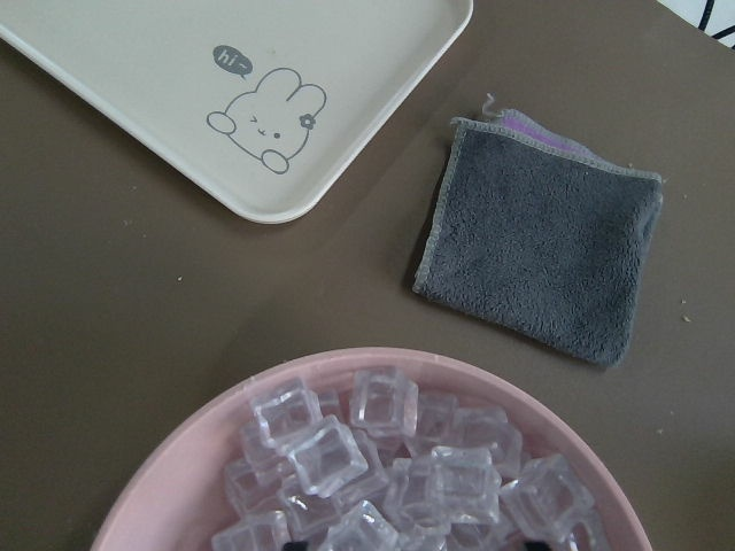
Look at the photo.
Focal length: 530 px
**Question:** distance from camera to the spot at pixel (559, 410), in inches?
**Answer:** 11.5 inches

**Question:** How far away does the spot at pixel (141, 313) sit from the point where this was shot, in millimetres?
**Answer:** 291 millimetres

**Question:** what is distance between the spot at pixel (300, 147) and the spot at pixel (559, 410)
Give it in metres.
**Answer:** 0.213 metres

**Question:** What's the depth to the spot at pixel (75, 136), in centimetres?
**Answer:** 31.6 centimetres

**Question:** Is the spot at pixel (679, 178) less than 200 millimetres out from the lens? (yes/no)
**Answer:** no

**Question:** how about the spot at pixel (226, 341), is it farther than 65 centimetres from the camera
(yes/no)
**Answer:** no

